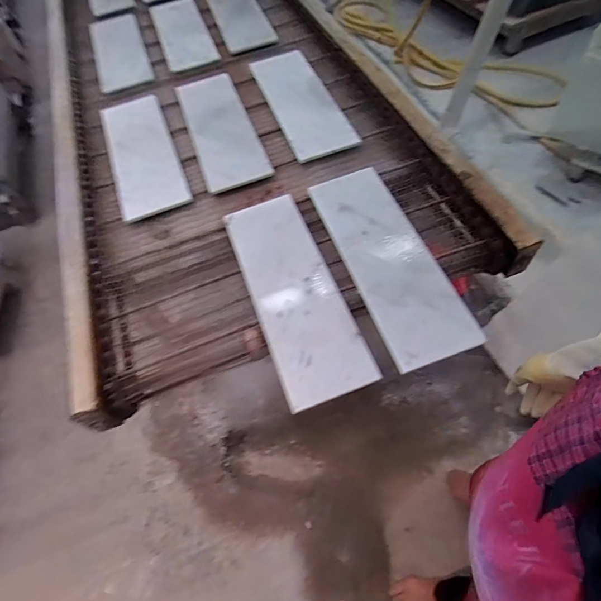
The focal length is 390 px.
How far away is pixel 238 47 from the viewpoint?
2091 millimetres

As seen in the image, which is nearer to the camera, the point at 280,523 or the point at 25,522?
the point at 280,523

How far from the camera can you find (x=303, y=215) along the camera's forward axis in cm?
90.7

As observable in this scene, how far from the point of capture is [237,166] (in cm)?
101.8

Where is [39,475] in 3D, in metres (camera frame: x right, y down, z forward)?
(-0.984, 0.661, 1.475)

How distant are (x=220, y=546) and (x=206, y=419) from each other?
1.355ft

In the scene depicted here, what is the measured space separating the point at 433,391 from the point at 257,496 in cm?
69.4

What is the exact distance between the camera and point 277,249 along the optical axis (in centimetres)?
84.4

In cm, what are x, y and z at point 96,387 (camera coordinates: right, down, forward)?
(-36.5, 15.7, 70.0)

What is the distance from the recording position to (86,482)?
1434 millimetres

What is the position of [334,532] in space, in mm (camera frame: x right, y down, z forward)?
(106, 713, 1200)

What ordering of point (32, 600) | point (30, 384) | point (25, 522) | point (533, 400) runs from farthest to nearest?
point (30, 384) > point (25, 522) > point (32, 600) > point (533, 400)

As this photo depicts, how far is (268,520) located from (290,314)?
86.7cm

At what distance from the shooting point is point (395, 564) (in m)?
1.14

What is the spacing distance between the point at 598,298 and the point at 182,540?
1.72m

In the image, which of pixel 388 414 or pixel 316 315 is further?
pixel 388 414

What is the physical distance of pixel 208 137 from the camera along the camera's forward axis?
110.3 centimetres

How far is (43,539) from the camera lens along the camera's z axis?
134.3 cm

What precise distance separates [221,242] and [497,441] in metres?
1.09

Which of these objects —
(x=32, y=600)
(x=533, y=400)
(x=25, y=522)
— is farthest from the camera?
(x=25, y=522)

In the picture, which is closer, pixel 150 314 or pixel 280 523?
pixel 150 314

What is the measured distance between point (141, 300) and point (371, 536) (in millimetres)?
972

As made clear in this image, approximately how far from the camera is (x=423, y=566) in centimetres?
112.8
